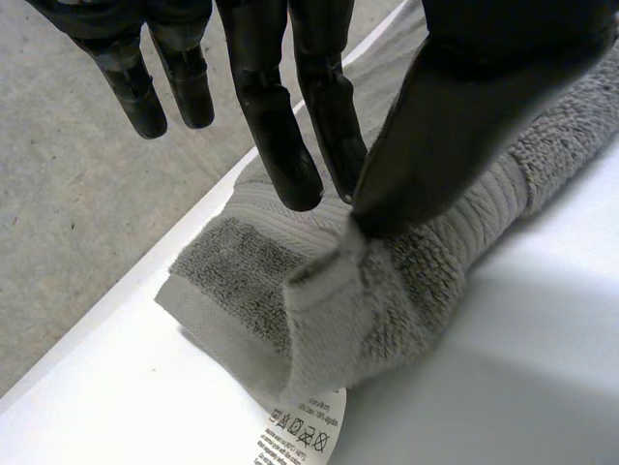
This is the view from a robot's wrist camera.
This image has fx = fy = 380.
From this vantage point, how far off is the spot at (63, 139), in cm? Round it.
53 centimetres
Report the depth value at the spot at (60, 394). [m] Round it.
0.31 metres
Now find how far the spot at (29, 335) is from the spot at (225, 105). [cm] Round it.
45 centimetres
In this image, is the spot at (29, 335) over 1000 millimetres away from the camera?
no
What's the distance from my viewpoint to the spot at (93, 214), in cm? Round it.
55 centimetres
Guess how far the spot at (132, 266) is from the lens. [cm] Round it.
58 centimetres
